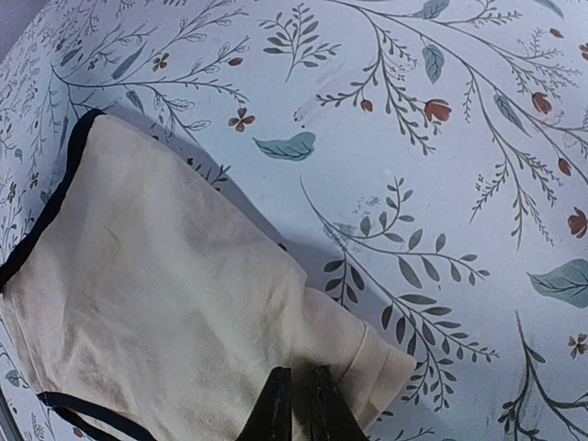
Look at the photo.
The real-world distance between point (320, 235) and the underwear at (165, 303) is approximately 7 cm.
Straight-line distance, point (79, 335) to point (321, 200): 14 cm.
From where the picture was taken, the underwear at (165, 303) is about 12 cm away.
